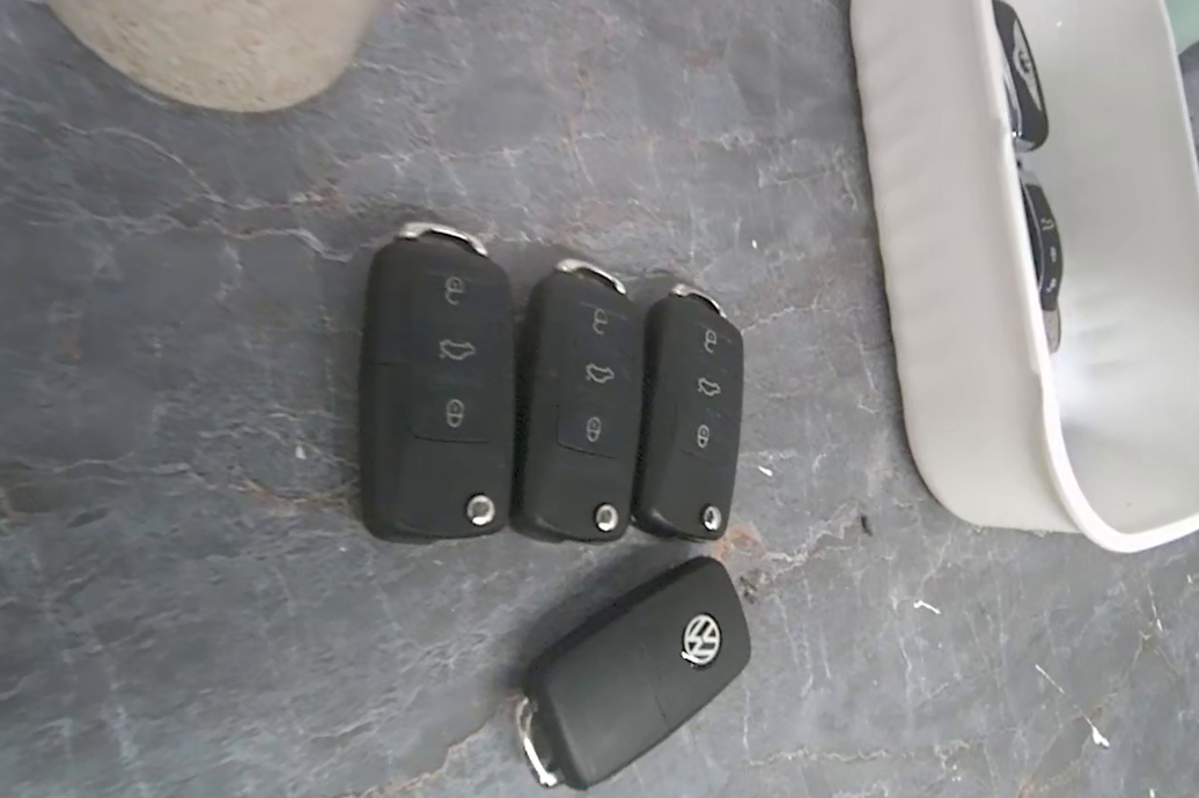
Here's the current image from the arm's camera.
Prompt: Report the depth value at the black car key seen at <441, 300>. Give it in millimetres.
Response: 176 millimetres

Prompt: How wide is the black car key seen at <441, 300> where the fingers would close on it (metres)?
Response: 0.032 metres

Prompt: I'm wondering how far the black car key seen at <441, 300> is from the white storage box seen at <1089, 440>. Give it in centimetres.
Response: 31.2 centimetres

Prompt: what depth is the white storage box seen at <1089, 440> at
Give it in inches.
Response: 14.5 inches

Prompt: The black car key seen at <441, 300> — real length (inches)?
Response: 2.7 inches

